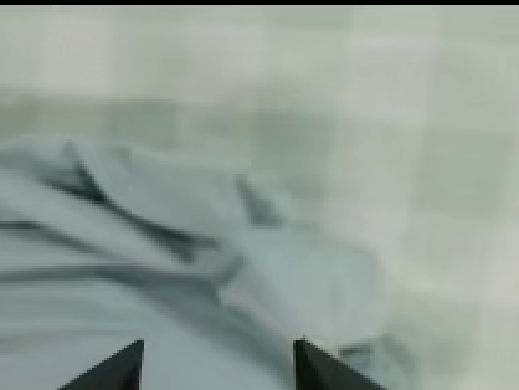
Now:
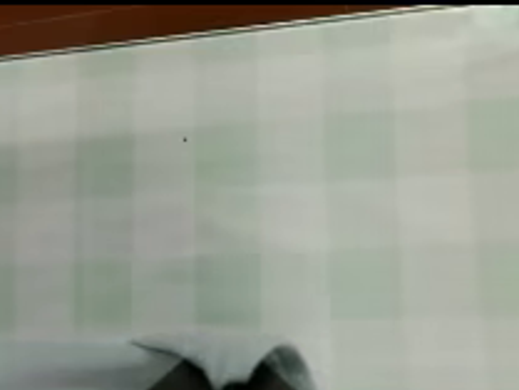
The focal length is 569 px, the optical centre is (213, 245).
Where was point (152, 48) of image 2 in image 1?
out of view
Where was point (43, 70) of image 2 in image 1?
out of view
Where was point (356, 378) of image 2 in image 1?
[406, 284]
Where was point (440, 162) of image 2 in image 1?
out of view
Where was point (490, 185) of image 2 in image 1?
out of view
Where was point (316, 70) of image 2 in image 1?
out of view
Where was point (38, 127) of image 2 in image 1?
out of view
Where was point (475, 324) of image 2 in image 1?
out of view
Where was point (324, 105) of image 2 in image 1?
out of view
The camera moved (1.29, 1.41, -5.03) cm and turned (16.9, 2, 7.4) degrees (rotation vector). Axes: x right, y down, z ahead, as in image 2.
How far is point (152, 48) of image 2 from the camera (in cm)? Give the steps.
Match in image 1: out of view, so can't triangulate
Depth by eye ~ 37.4 cm
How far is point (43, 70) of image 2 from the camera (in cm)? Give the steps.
Match in image 1: out of view, so can't triangulate
Depth by eye ~ 38.8 cm
